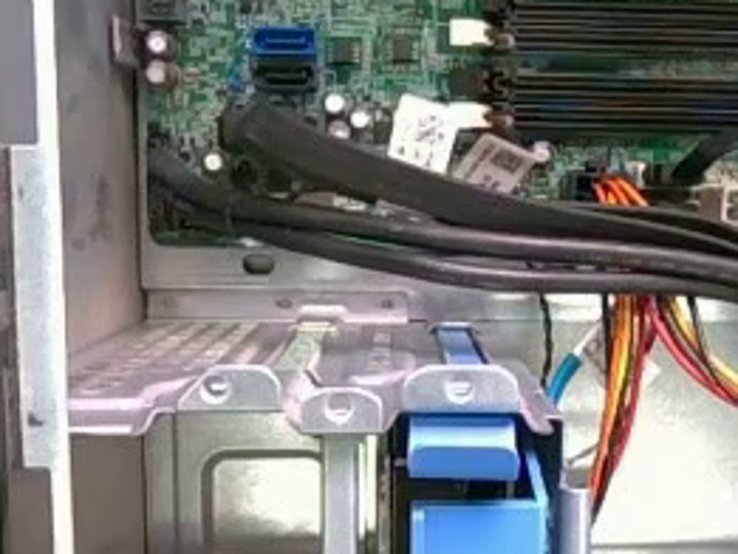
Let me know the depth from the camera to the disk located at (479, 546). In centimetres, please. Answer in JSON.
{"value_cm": 17}
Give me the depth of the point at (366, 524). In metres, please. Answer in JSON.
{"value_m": 0.17}
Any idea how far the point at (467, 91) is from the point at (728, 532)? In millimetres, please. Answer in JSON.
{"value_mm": 153}
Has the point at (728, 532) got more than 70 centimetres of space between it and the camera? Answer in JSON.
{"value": false}
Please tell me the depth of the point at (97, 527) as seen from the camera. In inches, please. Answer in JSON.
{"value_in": 11}
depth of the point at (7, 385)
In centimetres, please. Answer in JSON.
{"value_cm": 16}
